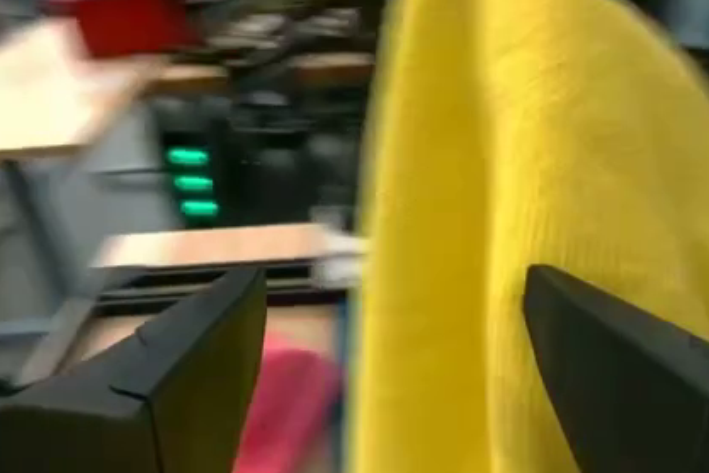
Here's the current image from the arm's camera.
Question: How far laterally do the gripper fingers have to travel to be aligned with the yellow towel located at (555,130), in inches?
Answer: Best guess: 1.3 inches to the right.

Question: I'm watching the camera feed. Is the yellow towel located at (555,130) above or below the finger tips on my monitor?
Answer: In the 2D image, the yellow towel located at (555,130) is above the finger tips.

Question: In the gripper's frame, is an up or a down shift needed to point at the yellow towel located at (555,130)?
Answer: Move up.

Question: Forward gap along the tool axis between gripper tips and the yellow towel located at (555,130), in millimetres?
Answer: 16 millimetres forward.

